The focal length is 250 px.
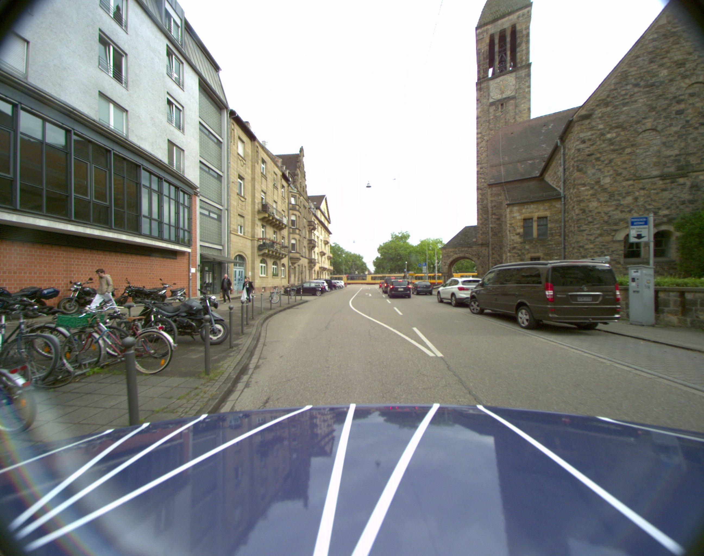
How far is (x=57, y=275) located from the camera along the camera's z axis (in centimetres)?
929

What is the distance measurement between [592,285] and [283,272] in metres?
32.0

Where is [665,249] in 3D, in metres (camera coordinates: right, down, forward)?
(16.28, -1.61, 12.92)

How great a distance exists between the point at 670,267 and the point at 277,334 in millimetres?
19212

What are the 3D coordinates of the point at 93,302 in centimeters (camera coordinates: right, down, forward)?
(-937, 79, 890)

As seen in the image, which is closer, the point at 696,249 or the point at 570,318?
the point at 570,318

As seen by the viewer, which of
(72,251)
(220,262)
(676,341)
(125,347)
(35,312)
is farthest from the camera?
(220,262)

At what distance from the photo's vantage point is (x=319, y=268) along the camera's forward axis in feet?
184

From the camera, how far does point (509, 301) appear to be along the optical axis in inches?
306

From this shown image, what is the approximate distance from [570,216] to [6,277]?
25.9m

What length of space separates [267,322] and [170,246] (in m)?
8.21

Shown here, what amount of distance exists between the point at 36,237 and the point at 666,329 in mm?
20253

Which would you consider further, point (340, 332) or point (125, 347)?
point (340, 332)

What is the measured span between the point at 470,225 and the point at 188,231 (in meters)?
41.4

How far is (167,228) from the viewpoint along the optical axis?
44.2 feet

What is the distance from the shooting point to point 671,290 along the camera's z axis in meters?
7.25

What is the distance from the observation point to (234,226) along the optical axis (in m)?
21.4

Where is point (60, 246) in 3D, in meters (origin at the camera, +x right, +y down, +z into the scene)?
(-11.14, -1.31, 9.41)

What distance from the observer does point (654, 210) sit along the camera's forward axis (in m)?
12.8

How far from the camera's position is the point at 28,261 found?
27.9 feet

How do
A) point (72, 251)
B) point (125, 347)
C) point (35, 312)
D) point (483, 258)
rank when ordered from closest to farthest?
point (125, 347)
point (35, 312)
point (72, 251)
point (483, 258)

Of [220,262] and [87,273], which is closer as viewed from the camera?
[87,273]

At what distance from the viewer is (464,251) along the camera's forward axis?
40055 millimetres
